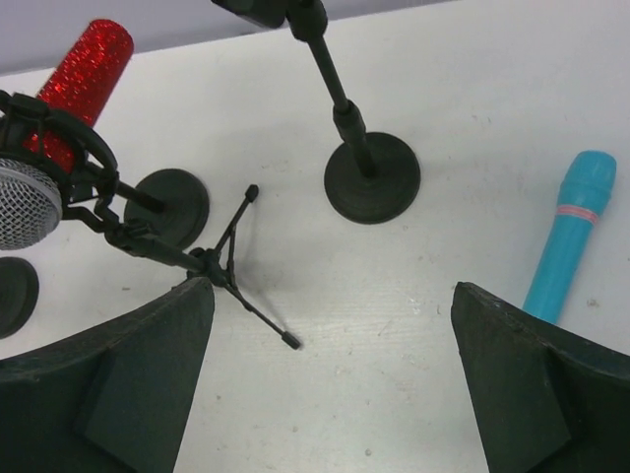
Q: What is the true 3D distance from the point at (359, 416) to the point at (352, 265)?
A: approximately 15.6 cm
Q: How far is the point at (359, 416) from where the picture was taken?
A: approximately 43.0 cm
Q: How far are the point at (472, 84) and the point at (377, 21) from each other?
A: approximately 15.6 cm
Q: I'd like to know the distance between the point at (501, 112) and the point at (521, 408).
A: approximately 45.0 cm
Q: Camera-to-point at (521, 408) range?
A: approximately 9.1 cm
